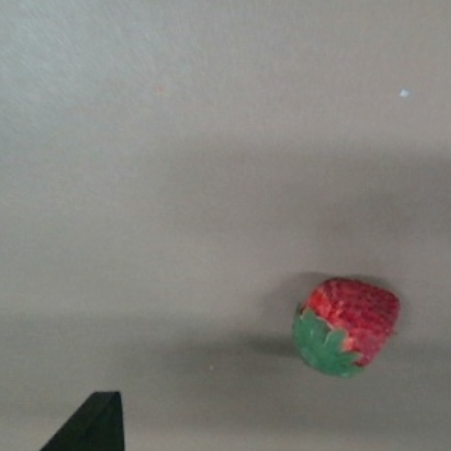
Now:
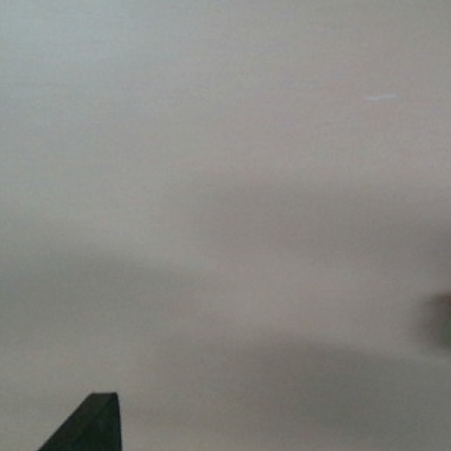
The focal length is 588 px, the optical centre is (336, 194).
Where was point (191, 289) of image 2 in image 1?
[223, 353]
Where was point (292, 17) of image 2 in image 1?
[299, 10]
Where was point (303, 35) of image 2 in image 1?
[315, 30]
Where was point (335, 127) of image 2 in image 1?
[369, 138]
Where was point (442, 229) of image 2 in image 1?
out of view
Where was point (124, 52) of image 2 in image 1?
[102, 82]
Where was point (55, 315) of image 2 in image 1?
[68, 404]
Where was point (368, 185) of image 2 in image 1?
[418, 201]
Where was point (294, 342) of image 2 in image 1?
[353, 398]
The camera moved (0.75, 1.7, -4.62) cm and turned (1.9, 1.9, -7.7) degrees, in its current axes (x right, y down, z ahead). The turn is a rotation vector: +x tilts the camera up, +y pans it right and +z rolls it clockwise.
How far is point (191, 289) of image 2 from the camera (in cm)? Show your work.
Match in image 1: (223, 353)
Lens distortion: small
Without the rotation = (223, 353) rotated by (-1.9, -1.9, 7.7) degrees = (180, 357)
Shift in y = 357 - 289 = 68 px
Pixels from centre = 357 - 194 = 163 px
Depth = (focal length * move down - pixels from centre * move ahead) / shift = (588 * 1.7 - 163 * (-4.62)) / 68 = (999.6 - (-753.06)) / 68 = 1752.66 / 68 = 25.8 cm
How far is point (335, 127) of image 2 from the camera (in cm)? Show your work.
Match in image 1: (369, 138)
Lens distortion: small
Without the rotation = (369, 138) rotated by (-1.9, -1.9, 7.7) degrees = (355, 161)
Shift in y = 161 - 127 = 34 px
Pixels from centre = 161 - 194 = -33 px
Depth = (focal length * move down - pixels from centre * move ahead) / shift = (588 * 1.7 - (-33) * (-4.62)) / 34 = (999.6 - 152.46) / 34 = 847.14 / 34 = 24.9 cm
